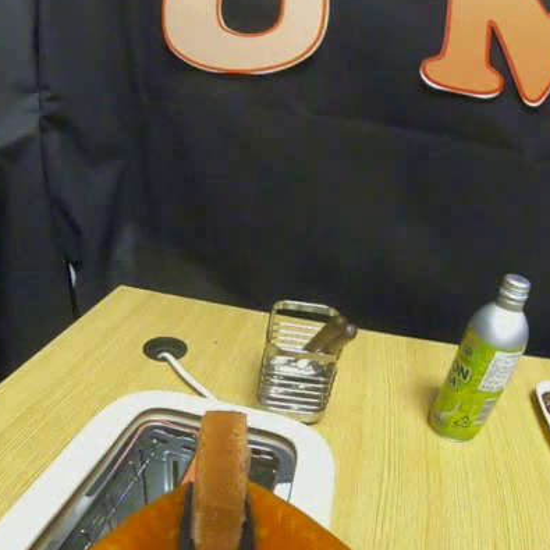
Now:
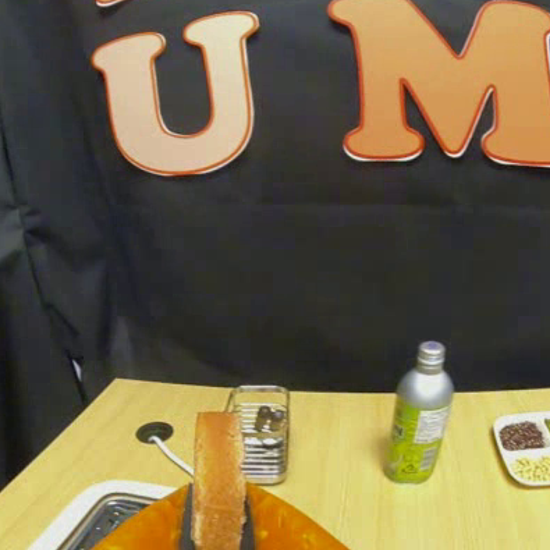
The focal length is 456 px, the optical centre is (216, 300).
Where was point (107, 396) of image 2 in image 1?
[109, 304]
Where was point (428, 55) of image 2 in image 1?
[519, 6]
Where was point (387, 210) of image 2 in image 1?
[453, 145]
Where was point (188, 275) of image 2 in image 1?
[219, 184]
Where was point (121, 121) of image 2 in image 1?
[175, 14]
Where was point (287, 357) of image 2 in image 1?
[309, 286]
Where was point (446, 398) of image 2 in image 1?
[519, 342]
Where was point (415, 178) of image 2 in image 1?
[487, 119]
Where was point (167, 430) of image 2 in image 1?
[181, 348]
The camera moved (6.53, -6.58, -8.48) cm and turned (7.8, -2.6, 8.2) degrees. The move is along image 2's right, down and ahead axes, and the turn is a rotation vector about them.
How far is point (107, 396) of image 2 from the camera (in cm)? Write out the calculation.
Match in image 1: (109, 304)
Lens distortion: too large to triangulate
Depth ≈ 72.2 cm
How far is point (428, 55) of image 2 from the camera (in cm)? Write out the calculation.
Match in image 1: (519, 6)
Lens distortion: too large to triangulate
Depth ≈ 52.2 cm
